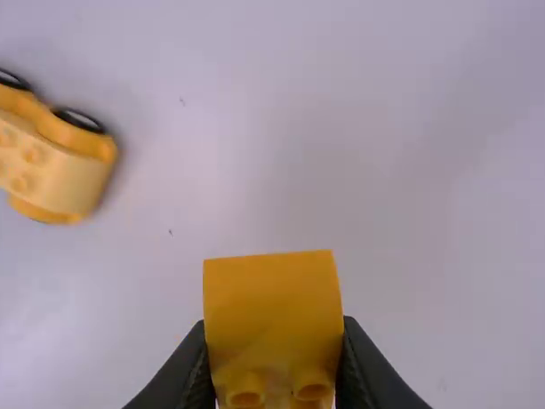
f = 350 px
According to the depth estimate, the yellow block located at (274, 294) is 8.0 cm from the camera.
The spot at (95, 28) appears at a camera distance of 19.2 cm.
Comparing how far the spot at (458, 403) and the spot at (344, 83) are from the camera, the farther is the spot at (458, 403).
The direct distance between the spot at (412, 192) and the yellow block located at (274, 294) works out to 14.8 cm.
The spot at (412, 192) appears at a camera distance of 20.1 cm.
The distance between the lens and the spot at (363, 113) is 19.4 cm.
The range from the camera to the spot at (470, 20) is 18.3 cm.
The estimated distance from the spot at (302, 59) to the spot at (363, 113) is 4.4 cm.
